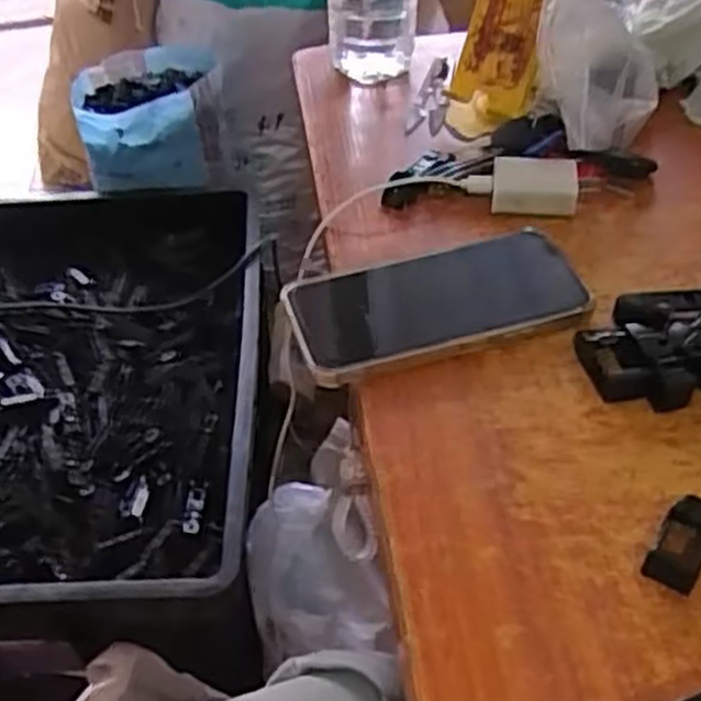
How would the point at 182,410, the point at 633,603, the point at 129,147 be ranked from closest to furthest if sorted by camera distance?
the point at 633,603 → the point at 182,410 → the point at 129,147

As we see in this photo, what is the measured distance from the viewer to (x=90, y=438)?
0.889 m

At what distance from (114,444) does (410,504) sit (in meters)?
0.544

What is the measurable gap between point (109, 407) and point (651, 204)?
1.923ft

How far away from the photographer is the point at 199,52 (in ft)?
3.851

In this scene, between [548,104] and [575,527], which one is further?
[548,104]

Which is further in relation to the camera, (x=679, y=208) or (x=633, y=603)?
(x=679, y=208)

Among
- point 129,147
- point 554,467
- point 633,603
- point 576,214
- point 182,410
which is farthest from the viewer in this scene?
point 129,147

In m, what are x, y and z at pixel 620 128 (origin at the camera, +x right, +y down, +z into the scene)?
(0.180, -0.149, 0.605)

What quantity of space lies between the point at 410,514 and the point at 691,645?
0.424 ft

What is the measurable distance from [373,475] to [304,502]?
427 millimetres

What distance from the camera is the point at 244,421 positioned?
825 millimetres

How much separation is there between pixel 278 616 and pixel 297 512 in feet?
0.358

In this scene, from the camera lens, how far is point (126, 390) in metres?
0.944

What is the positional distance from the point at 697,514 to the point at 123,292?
2.629ft

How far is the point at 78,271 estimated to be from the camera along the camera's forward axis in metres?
1.085

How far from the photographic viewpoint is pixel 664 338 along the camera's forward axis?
0.466 m

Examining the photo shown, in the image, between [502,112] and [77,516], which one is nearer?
[502,112]

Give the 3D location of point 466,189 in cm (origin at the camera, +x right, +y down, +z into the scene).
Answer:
(7.6, -10.7, 59.2)

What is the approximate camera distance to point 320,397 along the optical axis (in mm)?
1252

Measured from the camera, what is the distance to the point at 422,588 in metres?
0.383

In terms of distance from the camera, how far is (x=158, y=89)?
44.79 inches

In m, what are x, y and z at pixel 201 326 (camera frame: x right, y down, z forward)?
(-0.174, -0.027, 1.006)
